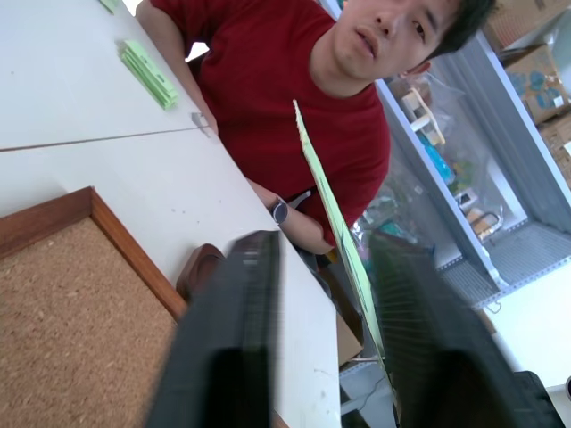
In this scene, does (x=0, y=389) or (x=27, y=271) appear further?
(x=27, y=271)

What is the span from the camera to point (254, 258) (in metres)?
0.077

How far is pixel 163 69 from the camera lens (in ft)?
1.956

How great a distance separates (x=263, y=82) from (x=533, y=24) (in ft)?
2.942

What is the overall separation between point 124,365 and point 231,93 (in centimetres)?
59.4

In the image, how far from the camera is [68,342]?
0.557ft

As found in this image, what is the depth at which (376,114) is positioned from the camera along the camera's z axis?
736mm

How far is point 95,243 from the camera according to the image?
220 millimetres

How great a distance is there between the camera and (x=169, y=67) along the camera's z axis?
25.67 inches

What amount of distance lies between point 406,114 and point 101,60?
3.873ft

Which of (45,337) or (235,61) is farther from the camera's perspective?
(235,61)

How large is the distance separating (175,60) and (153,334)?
0.604m

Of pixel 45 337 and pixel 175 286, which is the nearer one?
pixel 45 337

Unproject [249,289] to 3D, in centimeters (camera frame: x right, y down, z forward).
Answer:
(-0.7, 1.4, 6.7)

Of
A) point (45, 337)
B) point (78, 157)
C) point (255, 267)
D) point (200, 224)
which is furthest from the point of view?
point (200, 224)

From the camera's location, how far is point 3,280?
0.520 ft

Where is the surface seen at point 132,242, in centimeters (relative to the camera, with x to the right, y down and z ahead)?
(-10.8, 1.9, 24.6)

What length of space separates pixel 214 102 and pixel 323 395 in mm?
561

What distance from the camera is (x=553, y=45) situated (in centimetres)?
115.1

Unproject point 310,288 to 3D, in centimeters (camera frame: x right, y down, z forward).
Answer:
(4.9, 14.7, 71.7)

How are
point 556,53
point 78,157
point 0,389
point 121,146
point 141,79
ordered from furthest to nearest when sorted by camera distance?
point 556,53 → point 141,79 → point 121,146 → point 78,157 → point 0,389

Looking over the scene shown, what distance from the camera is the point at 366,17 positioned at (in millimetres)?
525

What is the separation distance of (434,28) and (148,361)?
55.6 centimetres
